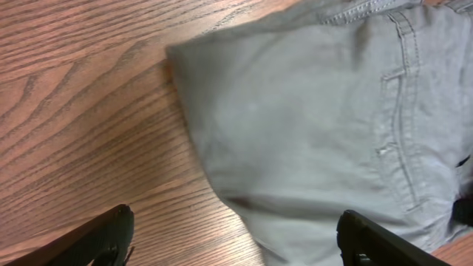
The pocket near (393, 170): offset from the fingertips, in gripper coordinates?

Move 0.169 m to the right, 0.077 m down and 0.144 m forward.

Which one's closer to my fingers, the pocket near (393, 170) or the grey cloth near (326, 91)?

My pick is the grey cloth.

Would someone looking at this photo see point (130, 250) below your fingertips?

Yes.

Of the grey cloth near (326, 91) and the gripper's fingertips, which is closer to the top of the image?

The grey cloth near (326, 91) is nearer the top of the image than the gripper's fingertips.

